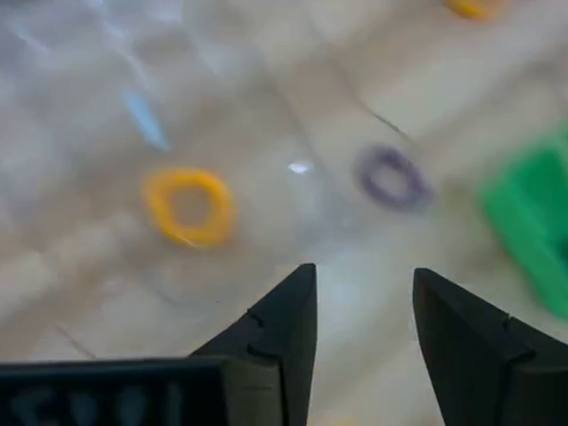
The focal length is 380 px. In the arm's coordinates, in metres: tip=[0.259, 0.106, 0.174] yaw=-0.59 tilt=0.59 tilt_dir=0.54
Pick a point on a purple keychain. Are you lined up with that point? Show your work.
Purple keychain: at (383, 157)
Spot straight below the gripper: (284, 285)
Offset right in the image ≈ 0.074 m
Offset up in the image ≈ 0.098 m
Image right, in the arm's axes = (cos(yaw), sin(yaw)) = (cos(-0.59), sin(-0.59)) = (0.831, -0.556)
Image up, in the arm's axes = (-sin(yaw), cos(yaw)) = (0.556, 0.831)
Move = offset right * image right + offset up * image up = 0.074 * (0.831, -0.556) + 0.098 * (0.556, 0.831) = (0.116, 0.040) m
Goal = tip + move = (0.259, 0.106) + (0.116, 0.040) = (0.375, 0.146) m
Distance to move = sqrt(0.116^2 + 0.040^2) = 0.123 m
Lined up (within 0.02 m)? 0.123 >= 0.02, so no
